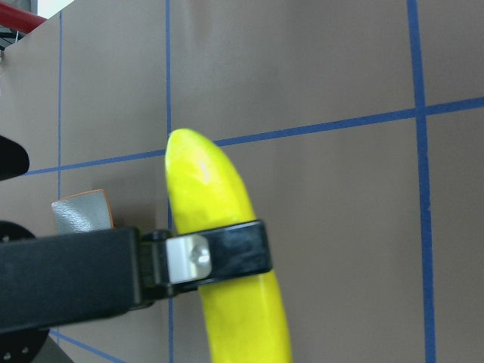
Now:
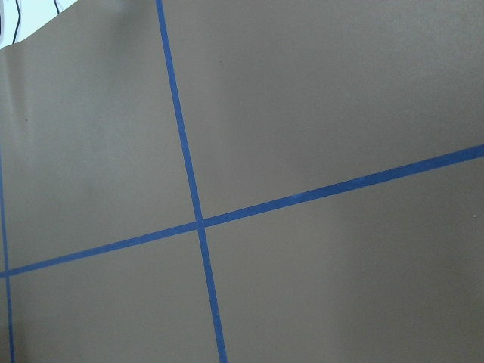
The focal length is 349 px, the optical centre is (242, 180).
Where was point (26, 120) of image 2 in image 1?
out of view
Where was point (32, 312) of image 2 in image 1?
hidden
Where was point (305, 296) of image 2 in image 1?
out of view
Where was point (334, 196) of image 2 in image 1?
out of view
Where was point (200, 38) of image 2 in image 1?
out of view
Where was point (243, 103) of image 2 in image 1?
out of view
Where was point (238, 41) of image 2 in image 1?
out of view
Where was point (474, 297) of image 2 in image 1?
out of view
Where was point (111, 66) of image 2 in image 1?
out of view
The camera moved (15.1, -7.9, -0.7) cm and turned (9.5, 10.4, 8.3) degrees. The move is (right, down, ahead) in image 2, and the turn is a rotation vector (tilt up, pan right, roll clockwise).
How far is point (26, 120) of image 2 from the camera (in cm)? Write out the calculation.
In image 1: out of view, so can't triangulate
Depth ≈ 59.6 cm
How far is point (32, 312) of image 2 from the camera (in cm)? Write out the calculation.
In image 1: hidden, so can't triangulate
Depth ≈ 54.9 cm
